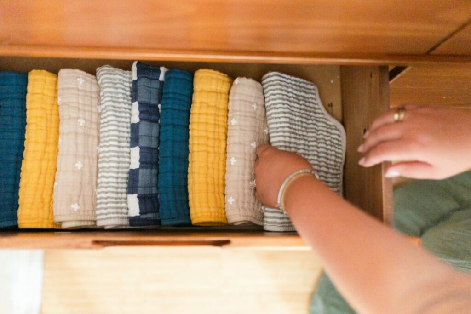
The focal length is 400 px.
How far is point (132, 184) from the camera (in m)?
0.582
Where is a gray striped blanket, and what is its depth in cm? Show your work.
Pixel: (113, 147)
Edge pixels: (112, 226), (115, 68)
Apparent size = √((115 - 112)² + (226 - 68)²) = 158 px
Real size ≈ 23.3 cm
Distance = focal length × real size / apparent size = 400 × 23.3 / 158 = 59.0 cm
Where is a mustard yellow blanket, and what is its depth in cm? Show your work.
Pixel: (39, 151)
Edge pixels: (35, 226), (43, 71)
Apparent size = √((43 - 35)² + (226 - 71)²) = 155 px
Real size ≈ 22.6 cm
Distance = focal length × real size / apparent size = 400 × 22.6 / 155 = 58.3 cm
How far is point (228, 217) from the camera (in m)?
0.590
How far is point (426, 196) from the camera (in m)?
0.824
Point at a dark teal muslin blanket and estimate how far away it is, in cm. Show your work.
Pixel: (175, 148)
Edge pixels: (172, 224), (176, 69)
Apparent size = √((176 - 172)² + (224 - 69)²) = 155 px
Real size ≈ 23.0 cm
Distance = focal length × real size / apparent size = 400 × 23.0 / 155 = 59.4 cm
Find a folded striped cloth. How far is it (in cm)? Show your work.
Pixel: (144, 144)
Edge pixels: (141, 225), (147, 65)
Apparent size = √((147 - 141)² + (225 - 65)²) = 160 px
Real size ≈ 23.5 cm
Distance = focal length × real size / apparent size = 400 × 23.5 / 160 = 58.8 cm
